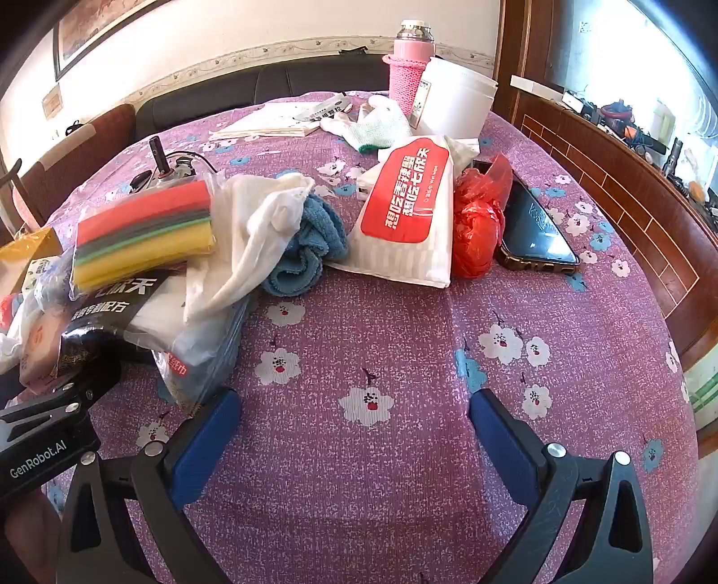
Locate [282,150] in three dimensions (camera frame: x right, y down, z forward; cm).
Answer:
(-8.4, -18.7, 27.6)

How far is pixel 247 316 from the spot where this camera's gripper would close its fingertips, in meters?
0.068

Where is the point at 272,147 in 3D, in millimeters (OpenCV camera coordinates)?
(-102, -203, 289)

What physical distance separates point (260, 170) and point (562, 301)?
0.289 m

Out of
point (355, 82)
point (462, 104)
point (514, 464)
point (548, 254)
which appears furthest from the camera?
point (355, 82)

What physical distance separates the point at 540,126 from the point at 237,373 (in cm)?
125.5

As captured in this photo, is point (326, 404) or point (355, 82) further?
point (355, 82)

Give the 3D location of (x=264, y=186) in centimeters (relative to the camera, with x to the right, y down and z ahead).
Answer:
(-5.3, -7.2, 14.4)

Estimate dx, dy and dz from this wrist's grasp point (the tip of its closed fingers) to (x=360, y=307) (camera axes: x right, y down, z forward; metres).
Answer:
(0.002, -0.038, 0.013)

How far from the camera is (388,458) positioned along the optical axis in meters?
0.098

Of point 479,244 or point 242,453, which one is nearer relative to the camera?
point 242,453

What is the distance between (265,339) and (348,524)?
0.305 feet

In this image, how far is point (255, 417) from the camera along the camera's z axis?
0.354ft

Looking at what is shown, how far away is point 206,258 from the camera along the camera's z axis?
11.3cm

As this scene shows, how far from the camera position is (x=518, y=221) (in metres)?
0.182

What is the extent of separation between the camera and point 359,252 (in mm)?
148

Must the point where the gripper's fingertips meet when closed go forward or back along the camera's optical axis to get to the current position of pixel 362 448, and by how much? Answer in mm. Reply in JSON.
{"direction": "back", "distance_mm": 28}

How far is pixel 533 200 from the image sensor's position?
20.6cm

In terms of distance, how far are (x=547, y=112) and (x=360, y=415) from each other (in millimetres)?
1225

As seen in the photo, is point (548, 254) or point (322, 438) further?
point (548, 254)

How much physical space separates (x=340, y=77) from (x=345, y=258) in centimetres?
142.1

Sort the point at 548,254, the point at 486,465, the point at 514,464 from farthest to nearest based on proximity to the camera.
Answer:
the point at 548,254
the point at 486,465
the point at 514,464

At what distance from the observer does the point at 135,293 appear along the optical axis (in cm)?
9.6

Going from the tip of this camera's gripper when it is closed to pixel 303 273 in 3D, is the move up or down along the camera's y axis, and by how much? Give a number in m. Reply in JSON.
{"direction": "up", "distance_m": 0.055}

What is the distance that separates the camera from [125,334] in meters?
0.082

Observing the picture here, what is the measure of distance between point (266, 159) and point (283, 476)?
0.295 metres

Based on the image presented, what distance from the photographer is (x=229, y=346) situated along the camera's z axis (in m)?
0.114
